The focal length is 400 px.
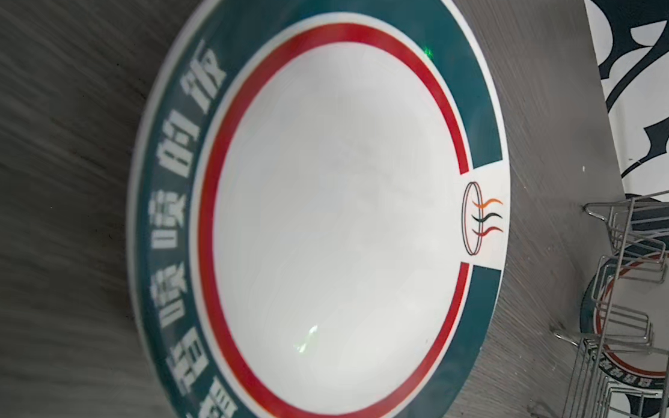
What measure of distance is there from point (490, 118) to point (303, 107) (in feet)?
0.392

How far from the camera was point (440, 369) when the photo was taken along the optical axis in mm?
213

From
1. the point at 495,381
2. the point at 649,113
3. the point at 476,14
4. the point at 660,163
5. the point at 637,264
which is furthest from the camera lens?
the point at 660,163

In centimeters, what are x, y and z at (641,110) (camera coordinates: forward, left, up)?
(48.2, -41.6, 12.9)

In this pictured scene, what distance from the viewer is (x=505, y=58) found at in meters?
0.274

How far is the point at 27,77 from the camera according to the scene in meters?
0.116

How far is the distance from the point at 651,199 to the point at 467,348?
2.037 ft

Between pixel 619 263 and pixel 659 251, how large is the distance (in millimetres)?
108

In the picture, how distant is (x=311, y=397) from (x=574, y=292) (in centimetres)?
38.1

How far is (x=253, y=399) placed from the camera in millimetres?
143

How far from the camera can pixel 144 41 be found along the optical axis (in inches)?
5.25

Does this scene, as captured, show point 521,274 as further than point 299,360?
Yes

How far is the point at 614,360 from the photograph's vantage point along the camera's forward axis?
34.9cm

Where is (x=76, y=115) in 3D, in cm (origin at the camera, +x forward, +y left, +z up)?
(12.3, 6.2, 2.1)

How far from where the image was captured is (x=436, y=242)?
220 mm

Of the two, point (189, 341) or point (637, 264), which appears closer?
point (189, 341)

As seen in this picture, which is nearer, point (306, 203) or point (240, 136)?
point (240, 136)

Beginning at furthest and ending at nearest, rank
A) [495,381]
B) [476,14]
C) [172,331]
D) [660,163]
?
[660,163]
[495,381]
[476,14]
[172,331]

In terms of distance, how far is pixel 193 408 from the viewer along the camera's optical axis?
4.63 inches

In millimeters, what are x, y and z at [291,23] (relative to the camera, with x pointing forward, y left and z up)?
(147, 12, 57)

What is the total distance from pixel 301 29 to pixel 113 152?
0.069 metres

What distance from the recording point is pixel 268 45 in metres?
0.143

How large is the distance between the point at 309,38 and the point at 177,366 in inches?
4.27
